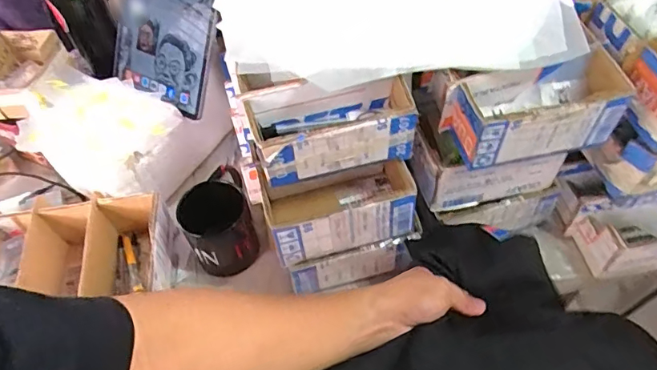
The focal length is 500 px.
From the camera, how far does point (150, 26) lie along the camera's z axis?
0.653 meters

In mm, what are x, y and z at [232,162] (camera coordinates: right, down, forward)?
(-141, -34, 733)

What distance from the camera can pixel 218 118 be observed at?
2.444 feet

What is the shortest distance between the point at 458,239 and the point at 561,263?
6.76 inches

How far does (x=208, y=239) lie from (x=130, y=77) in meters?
0.299

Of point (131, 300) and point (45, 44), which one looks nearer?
point (131, 300)

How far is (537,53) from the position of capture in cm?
48.5

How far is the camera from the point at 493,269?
1.682 feet

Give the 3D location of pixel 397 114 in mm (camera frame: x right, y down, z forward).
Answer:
(64, -65, 462)

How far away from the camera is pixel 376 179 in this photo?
0.598m

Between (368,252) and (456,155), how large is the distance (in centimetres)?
14.9

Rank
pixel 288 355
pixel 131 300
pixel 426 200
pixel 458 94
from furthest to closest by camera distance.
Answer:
pixel 426 200
pixel 458 94
pixel 288 355
pixel 131 300

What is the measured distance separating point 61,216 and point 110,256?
8.9 cm

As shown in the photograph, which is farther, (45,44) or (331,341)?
(45,44)

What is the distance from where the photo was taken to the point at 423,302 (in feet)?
1.530

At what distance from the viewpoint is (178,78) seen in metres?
0.657

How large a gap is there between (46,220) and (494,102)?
550 millimetres

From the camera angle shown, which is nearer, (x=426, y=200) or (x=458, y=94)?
(x=458, y=94)

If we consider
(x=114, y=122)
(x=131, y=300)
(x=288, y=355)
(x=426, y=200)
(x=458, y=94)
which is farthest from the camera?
(x=114, y=122)

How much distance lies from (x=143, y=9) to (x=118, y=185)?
241mm

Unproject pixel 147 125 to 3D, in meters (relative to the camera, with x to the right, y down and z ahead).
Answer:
(-0.231, -0.076, 0.637)

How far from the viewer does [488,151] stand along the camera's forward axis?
0.487 metres

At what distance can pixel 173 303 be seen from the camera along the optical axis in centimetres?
36.3
